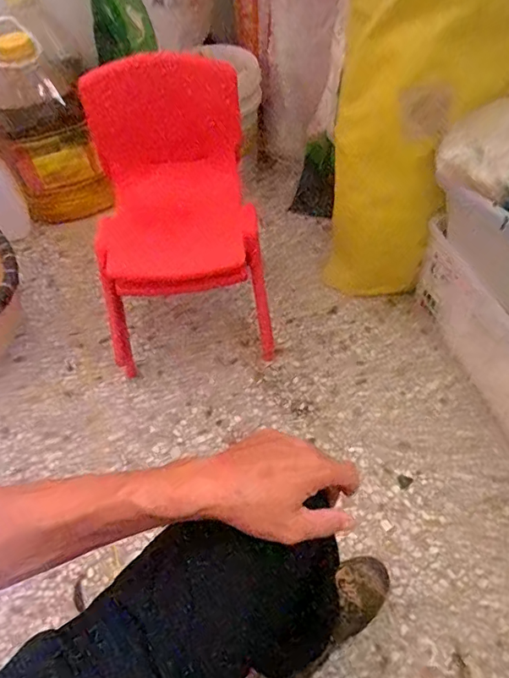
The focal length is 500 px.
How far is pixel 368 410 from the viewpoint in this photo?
1047 millimetres

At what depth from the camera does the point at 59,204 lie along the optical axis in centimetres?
148.7

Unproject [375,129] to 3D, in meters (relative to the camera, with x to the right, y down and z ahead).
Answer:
(0.241, -0.416, 0.995)

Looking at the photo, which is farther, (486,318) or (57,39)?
(57,39)

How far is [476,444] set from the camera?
3.213 feet

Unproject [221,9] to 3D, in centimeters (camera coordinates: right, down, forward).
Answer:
(-9.5, -93.3, 141.9)

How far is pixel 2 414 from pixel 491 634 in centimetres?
103.4

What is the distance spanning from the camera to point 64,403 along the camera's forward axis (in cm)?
111.2

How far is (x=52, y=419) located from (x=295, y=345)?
0.56 meters

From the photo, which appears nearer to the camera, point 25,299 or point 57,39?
point 25,299

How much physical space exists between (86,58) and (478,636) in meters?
1.86

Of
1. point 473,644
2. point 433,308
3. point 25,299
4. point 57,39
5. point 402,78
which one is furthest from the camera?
point 57,39

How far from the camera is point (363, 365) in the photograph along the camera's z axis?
1108mm

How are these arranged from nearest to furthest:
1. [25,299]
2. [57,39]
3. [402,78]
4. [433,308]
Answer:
[402,78]
[433,308]
[25,299]
[57,39]

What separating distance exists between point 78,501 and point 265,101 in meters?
1.33

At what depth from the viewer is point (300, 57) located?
127.1 cm

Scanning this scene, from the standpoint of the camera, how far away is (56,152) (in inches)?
52.43

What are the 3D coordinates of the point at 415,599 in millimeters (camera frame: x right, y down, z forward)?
(267, 432, 830)

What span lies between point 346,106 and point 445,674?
0.99 m

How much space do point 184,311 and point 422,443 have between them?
63.3 cm

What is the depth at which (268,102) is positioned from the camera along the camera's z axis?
1.43 m

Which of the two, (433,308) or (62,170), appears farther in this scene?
(62,170)

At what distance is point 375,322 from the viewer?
3.851 ft
